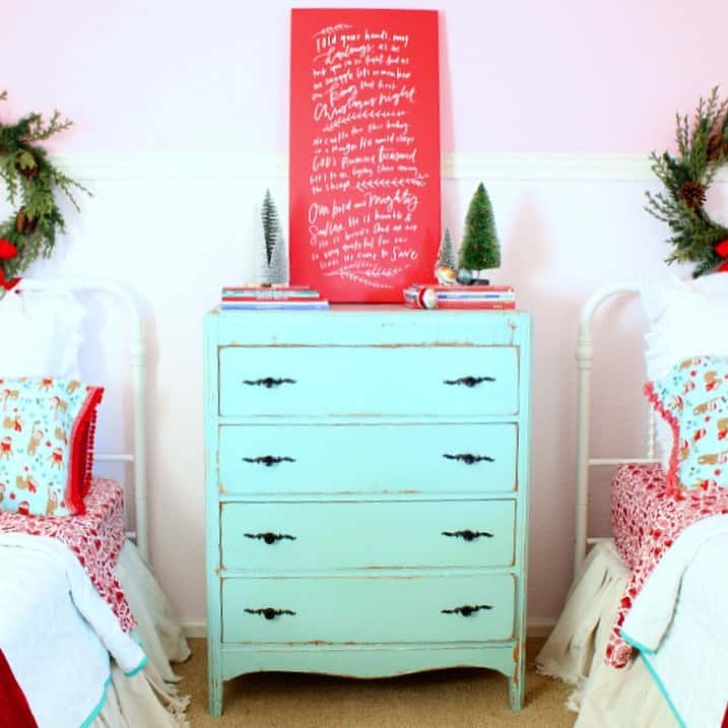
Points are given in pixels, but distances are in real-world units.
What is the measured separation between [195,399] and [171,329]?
213mm

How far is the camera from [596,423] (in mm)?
2709

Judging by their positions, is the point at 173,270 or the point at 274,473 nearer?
the point at 274,473

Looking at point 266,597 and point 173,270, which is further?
point 173,270

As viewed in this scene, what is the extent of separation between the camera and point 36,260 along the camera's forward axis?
258cm

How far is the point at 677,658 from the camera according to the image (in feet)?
6.06

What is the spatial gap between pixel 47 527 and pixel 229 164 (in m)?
1.11

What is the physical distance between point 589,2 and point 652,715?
1856 mm

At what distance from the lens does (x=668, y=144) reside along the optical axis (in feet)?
8.57

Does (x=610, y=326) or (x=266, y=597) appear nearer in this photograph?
(x=266, y=597)

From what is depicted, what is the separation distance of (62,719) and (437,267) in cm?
139

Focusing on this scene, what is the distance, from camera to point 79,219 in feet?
8.48

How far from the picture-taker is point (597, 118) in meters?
2.59

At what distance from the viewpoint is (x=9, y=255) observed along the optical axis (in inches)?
97.5

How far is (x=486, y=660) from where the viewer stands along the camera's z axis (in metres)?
2.25

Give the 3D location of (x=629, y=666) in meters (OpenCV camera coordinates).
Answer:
(0.60, 0.68, 2.06)

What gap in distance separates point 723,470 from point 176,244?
1.56m

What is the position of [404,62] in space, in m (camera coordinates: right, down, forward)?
(0.11, -0.84, 2.54)

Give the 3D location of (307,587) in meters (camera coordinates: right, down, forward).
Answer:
(-0.14, 0.54, 2.20)

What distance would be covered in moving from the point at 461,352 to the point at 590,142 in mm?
848

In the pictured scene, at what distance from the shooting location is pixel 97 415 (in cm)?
265
